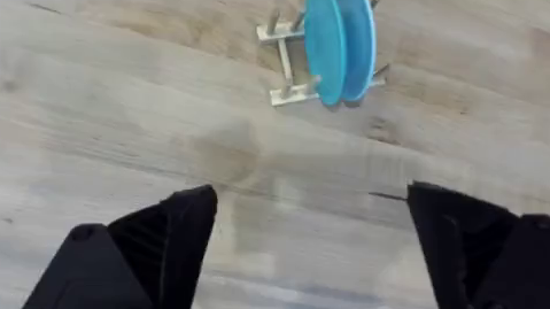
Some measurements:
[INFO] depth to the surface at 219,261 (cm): 44
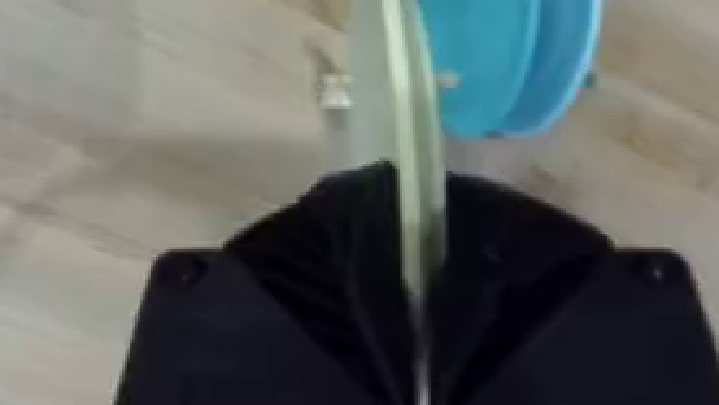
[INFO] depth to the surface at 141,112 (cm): 44
